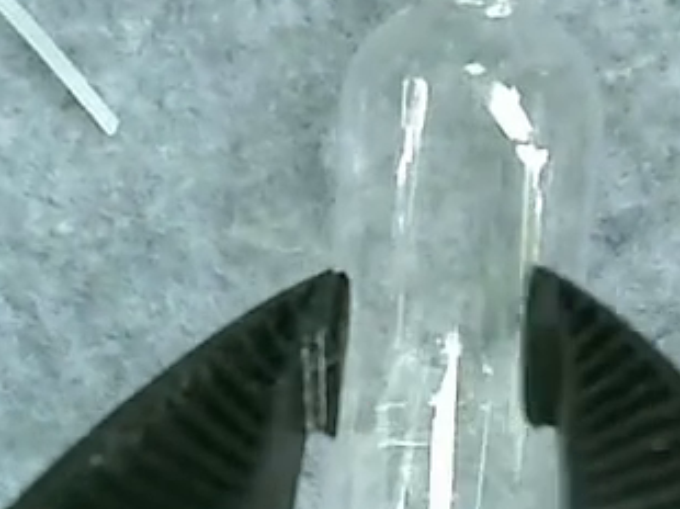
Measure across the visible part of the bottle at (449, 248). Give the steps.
Actual size ≈ 4.5 cm
Edges: (335, 237), (582, 261)
Size in pixels = √((582 − 335)² + (261 − 237)²) = 248 px
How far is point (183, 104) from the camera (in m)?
0.17
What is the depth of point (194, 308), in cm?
18.8
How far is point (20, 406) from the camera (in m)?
0.20
